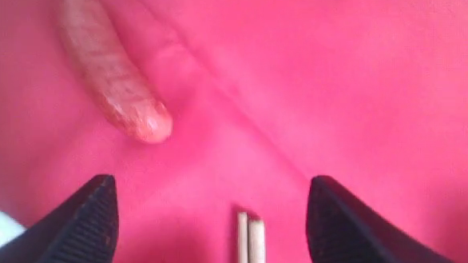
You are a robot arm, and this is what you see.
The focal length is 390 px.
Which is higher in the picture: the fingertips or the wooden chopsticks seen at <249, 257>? the fingertips
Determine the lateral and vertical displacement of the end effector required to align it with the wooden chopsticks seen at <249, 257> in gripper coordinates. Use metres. 0.017 right / 0.059 down
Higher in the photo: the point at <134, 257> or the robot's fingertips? the robot's fingertips
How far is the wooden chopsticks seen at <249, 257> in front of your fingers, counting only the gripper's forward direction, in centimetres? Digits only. 4.2
